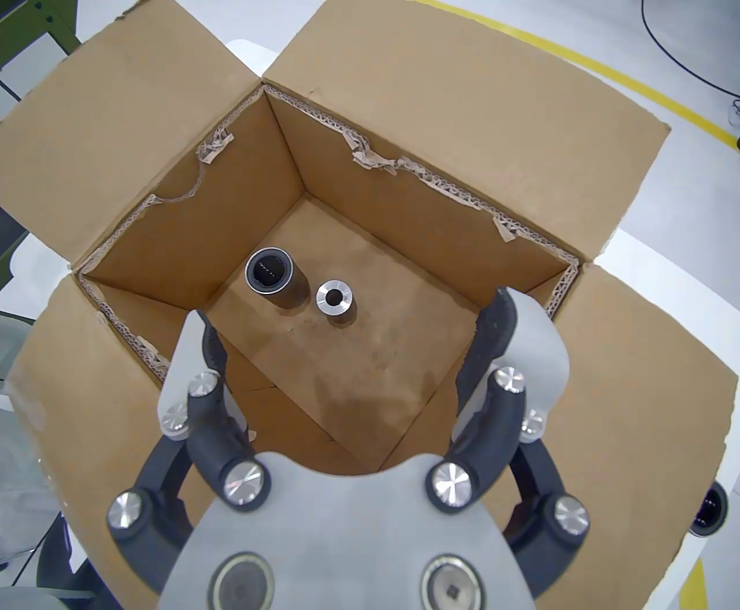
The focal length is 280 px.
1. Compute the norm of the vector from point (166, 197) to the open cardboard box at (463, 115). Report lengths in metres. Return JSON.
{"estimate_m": 0.251}
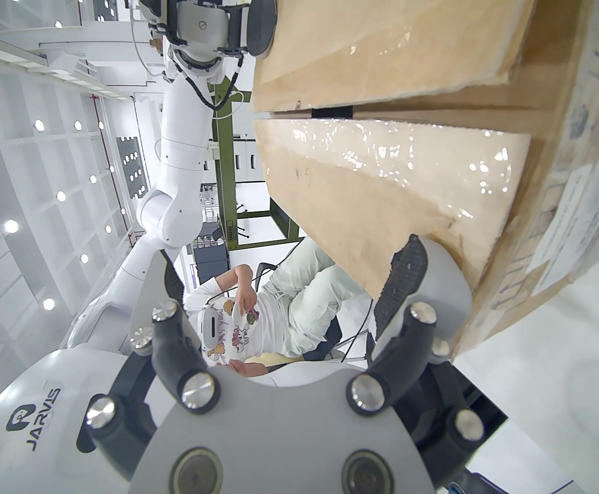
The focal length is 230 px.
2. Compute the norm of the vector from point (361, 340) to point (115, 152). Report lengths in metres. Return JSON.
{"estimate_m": 7.953}
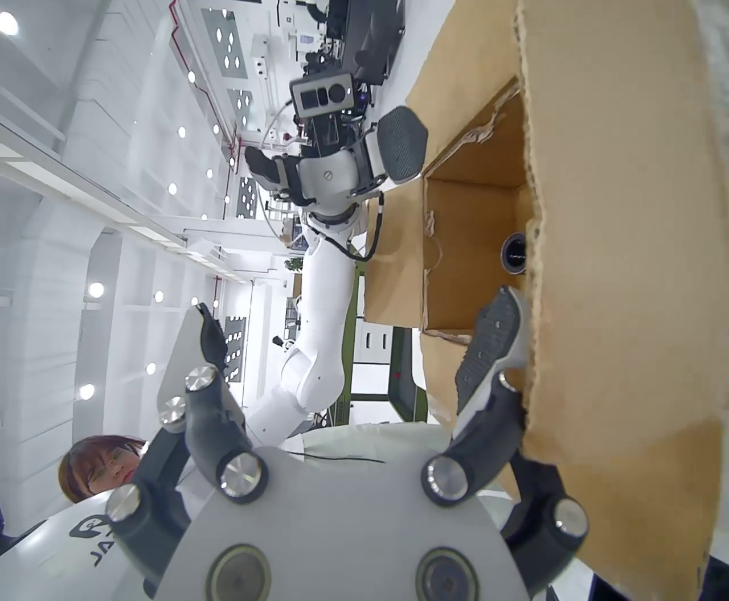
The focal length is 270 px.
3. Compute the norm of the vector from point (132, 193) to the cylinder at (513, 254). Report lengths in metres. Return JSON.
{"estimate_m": 5.947}
